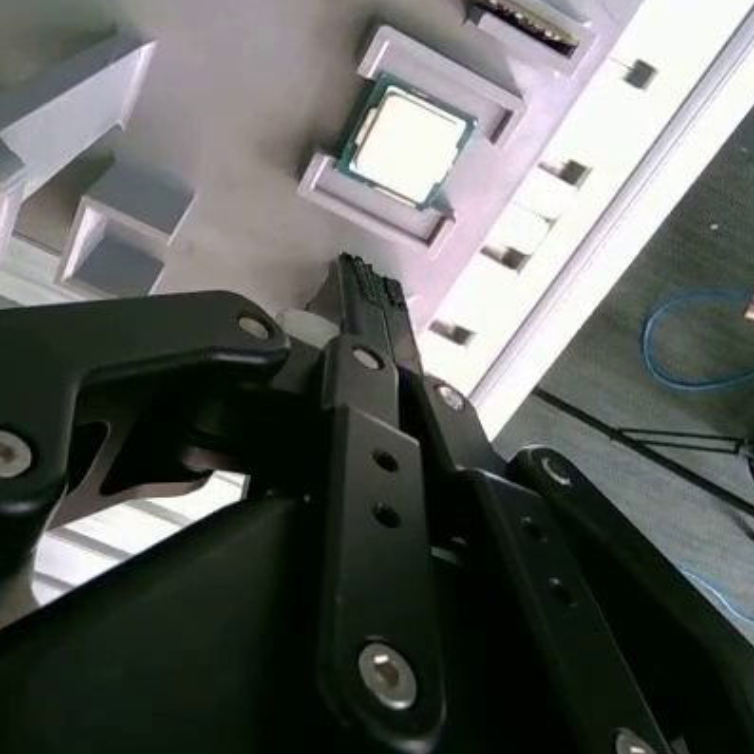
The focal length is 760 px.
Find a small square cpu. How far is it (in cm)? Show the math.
Location: (407, 141)
Opposite edges: (356, 119), (451, 167)
Size in the image = √((451 - 356)² + (167 - 119)²) = 106 px
Actual size ≈ 3.7 cm
Depth = focal length · actual size / size in the image = 760 · 3.7 / 106 = 26.5 cm
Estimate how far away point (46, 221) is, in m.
0.303
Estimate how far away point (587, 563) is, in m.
0.107
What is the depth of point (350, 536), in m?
0.080
